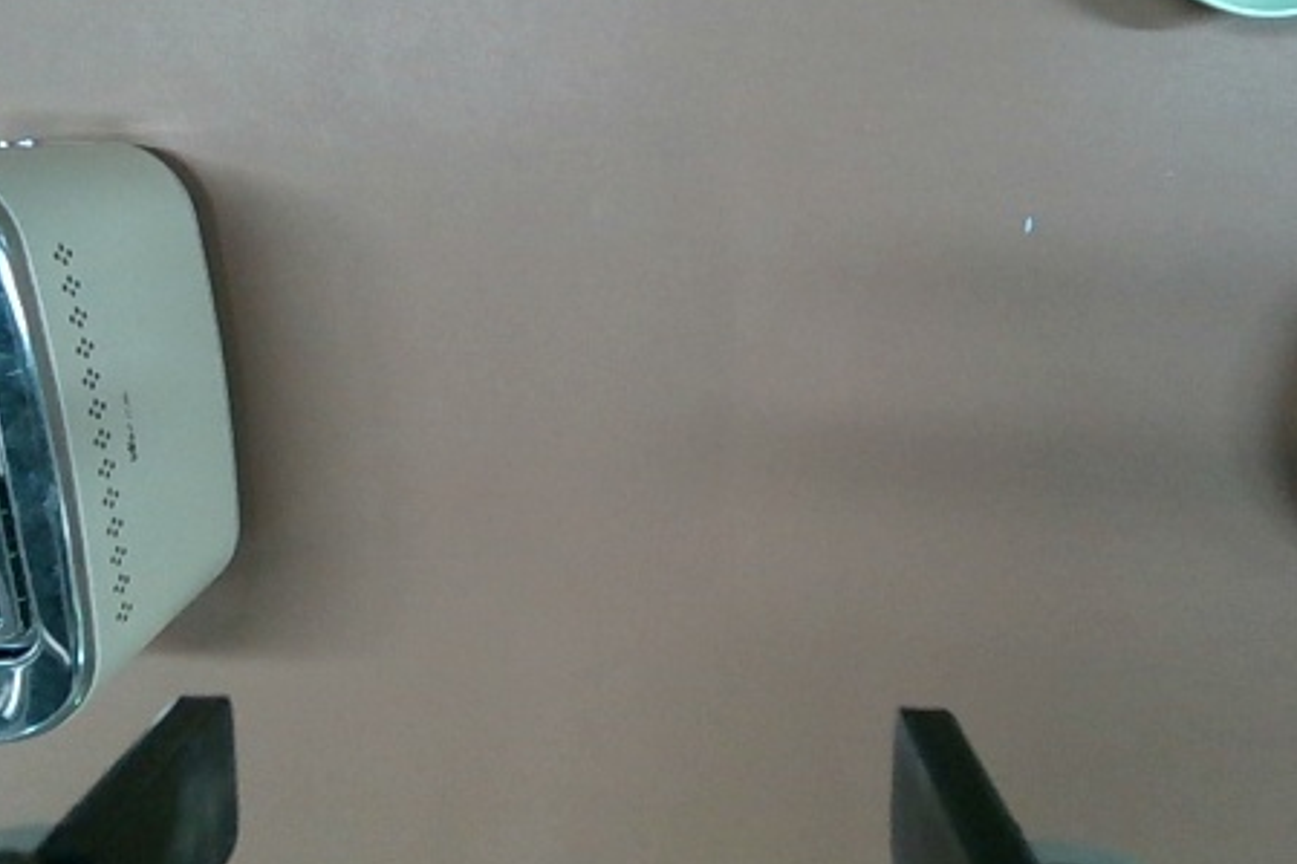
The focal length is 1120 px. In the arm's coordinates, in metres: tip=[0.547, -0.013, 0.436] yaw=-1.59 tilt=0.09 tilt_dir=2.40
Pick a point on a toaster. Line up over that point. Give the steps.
Toaster: pixel (1, 301)
Spot straight below the gripper: (666, 332)
Error right in the picture ~ -0.254 m
Error up in the picture ~ 0.041 m
Picture right, in the arm's axes = (cos(yaw), sin(yaw)) = (cos(-1.59), sin(-1.59)) = (-0.019, -1.000)
Picture up, in the arm's axes = (-sin(yaw), cos(yaw)) = (1.000, -0.019)
Move = error right * picture right + error up * picture up = -0.254 * (-0.019, -1.000) + 0.041 * (1.000, -0.019) = (0.046, 0.253) m
New position = tip + move = (0.547, -0.013) + (0.046, 0.253) = (0.593, 0.240) m
Distance to move = sqrt(0.046**2 + 0.253**2) = 0.257 m
Lined up already (within 0.02 m)? 0.257 >= 0.02, so no
